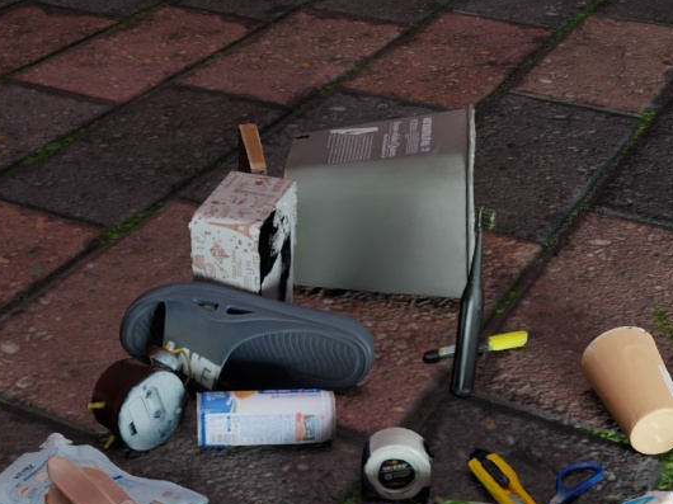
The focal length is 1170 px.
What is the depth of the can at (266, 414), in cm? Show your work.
Endpoints: (197, 420), (335, 416)
Actual size ≈ 13.5 cm
Size in pixels = √((335 − 197)² + (420 − 416)²) = 138 px
Distance = focal length × actual size ÷ size in pixels = 1170 × 13.5 ÷ 138 = 114.5 cm
